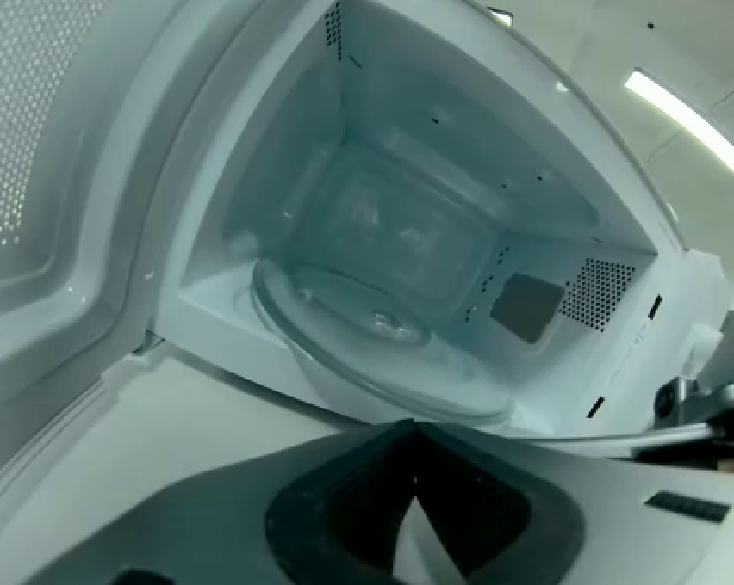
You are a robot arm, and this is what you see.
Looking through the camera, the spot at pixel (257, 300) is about 15.4 centimetres away.
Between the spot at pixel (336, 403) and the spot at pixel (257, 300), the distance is 7.6 centimetres.
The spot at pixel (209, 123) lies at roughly 8.8 centimetres from the camera.
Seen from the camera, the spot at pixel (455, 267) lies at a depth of 38.1 centimetres.
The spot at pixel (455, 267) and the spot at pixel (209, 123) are 35.6 centimetres apart.
